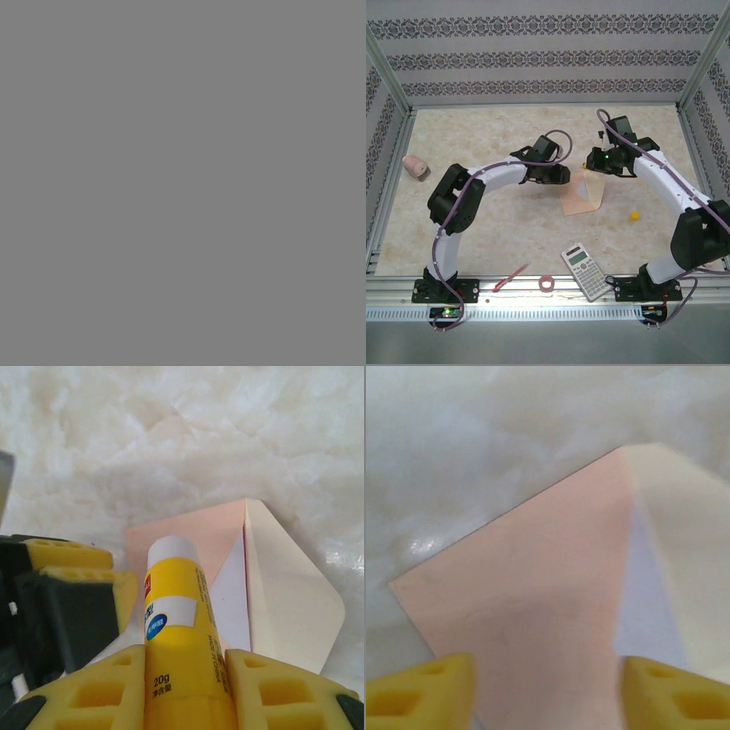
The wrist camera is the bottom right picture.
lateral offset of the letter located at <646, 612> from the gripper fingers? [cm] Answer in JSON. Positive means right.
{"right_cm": 4.7}
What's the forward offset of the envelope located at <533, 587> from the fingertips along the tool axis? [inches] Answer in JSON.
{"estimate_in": 1.9}
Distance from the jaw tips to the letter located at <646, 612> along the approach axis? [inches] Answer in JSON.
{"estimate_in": 2.6}
